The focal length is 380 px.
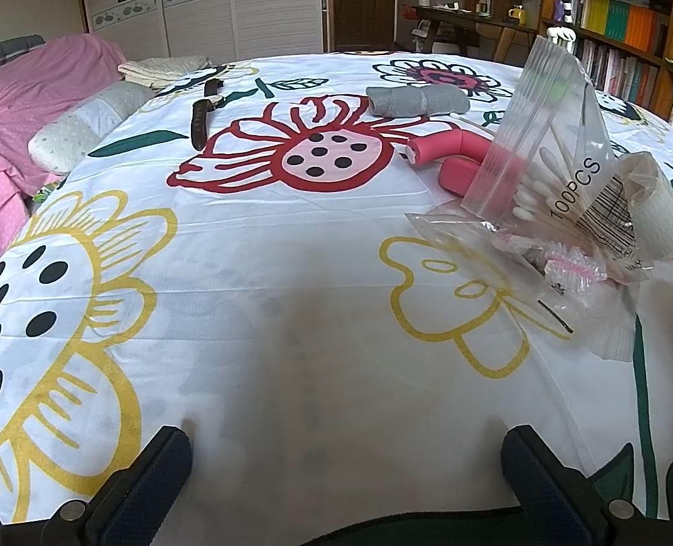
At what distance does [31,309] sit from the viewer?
15.0cm

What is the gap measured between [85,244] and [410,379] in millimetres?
189

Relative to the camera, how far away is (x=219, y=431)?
0.109m

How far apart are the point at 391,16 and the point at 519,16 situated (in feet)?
10.138

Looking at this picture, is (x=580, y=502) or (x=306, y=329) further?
(x=306, y=329)

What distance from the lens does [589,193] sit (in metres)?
0.120

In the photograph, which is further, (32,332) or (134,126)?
(134,126)

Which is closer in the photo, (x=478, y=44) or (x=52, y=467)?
(x=52, y=467)

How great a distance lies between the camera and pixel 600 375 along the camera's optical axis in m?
0.117

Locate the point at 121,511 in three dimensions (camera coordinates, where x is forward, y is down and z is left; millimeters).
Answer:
(61, 51, 49)

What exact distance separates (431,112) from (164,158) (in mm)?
205

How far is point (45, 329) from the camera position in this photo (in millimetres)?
140

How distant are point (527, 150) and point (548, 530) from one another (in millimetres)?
131

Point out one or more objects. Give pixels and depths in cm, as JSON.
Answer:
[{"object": "pink curler", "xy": [450, 150], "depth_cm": 19.5}, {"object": "grey cloth roll", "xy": [416, 101], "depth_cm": 26.7}, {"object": "flowered sheet", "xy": [285, 318], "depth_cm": 14.1}, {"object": "dark watch strap", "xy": [202, 120], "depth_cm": 26.7}]

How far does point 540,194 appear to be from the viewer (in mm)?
136

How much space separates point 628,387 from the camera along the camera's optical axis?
0.111m

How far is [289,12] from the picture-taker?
2.767m

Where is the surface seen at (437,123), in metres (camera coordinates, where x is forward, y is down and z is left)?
(0.267, -0.117, -0.076)
